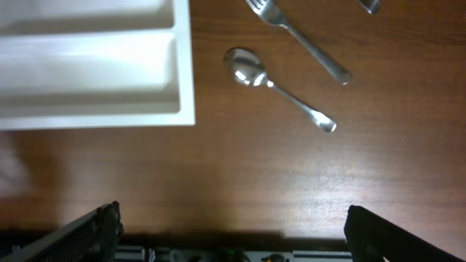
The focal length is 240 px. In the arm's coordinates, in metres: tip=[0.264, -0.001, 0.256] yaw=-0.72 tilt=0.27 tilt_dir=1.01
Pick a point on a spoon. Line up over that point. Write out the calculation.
Spoon: at (245, 68)
Going straight down, the gripper lands at: (239, 125)
Gap right in the picture ≈ 0.007 m
Gap up in the picture ≈ 0.083 m
Picture right, in the arm's axes = (cos(yaw), sin(yaw)) = (cos(-0.72), sin(-0.72)) = (0.752, -0.659)
Picture up, in the arm's axes = (-sin(yaw), cos(yaw)) = (0.659, 0.752)
Move = gap right × picture right + gap up × picture up = 0.007 × (0.752, -0.659) + 0.083 × (0.659, 0.752) = (0.060, 0.058) m
New position = tip + move = (0.264, -0.001) + (0.060, 0.058) = (0.324, 0.057) m
Distance to move = √(0.060² + 0.058²) = 0.083 m
Lined up to begin with (within 0.02 m)? 0.083 ≥ 0.02, so no
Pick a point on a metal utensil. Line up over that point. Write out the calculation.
Metal utensil: at (267, 14)
Going straight down, the gripper lands at: (239, 125)
Gap right in the picture ≈ 0.037 m
Gap up in the picture ≈ 0.155 m
Picture right, in the arm's axes = (cos(yaw), sin(yaw)) = (cos(-0.72), sin(-0.72)) = (0.752, -0.659)
Picture up, in the arm's axes = (-sin(yaw), cos(yaw)) = (0.659, 0.752)
Move = gap right × picture right + gap up × picture up = 0.037 × (0.752, -0.659) + 0.155 × (0.659, 0.752) = (0.130, 0.092) m
New position = tip + move = (0.264, -0.001) + (0.130, 0.092) = (0.394, 0.091) m
Distance to move = √(0.130² + 0.092²) = 0.159 m
Lined up to begin with (within 0.02 m)? 0.159 ≥ 0.02, so no
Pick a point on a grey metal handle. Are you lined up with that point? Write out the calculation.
Grey metal handle: at (340, 73)
Going straight down, the gripper lands at: (239, 125)
Gap right in the picture ≈ 0.144 m
Gap up in the picture ≈ 0.076 m
Picture right, in the arm's axes = (cos(yaw), sin(yaw)) = (cos(-0.72), sin(-0.72)) = (0.752, -0.659)
Picture up, in the arm's axes = (-sin(yaw), cos(yaw)) = (0.659, 0.752)
Move = gap right × picture right + gap up × picture up = 0.144 × (0.752, -0.659) + 0.076 × (0.659, 0.752) = (0.158, -0.038) m
New position = tip + move = (0.264, -0.001) + (0.158, -0.038) = (0.422, -0.039) m
Distance to move = √(0.158² + (-0.038)²) = 0.163 m
Lined up (within 0.02 m)? 0.163 ≥ 0.02, so no
